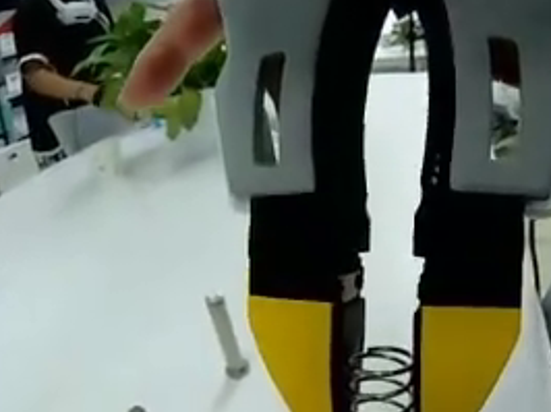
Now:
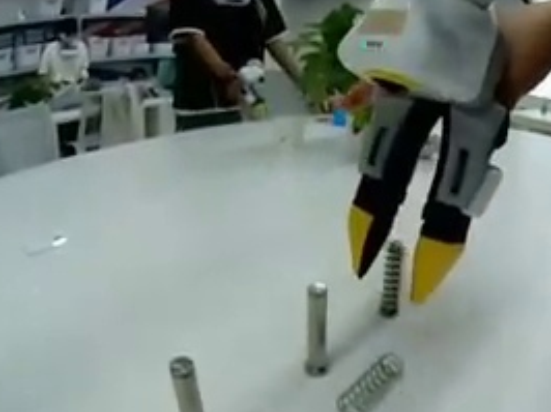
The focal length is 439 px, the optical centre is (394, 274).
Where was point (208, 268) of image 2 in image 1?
[43, 371]
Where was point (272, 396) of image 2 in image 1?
out of view
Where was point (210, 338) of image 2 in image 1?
out of view
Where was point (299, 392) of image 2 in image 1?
out of view
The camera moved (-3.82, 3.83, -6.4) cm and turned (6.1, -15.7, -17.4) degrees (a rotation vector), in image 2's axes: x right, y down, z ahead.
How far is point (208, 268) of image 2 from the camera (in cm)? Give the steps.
In image 1: (43, 371)
Lens distortion: too large to triangulate
Estimated depth ≈ 38.1 cm
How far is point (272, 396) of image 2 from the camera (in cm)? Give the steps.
In image 1: out of view, so can't triangulate
Estimated depth ≈ 24.2 cm
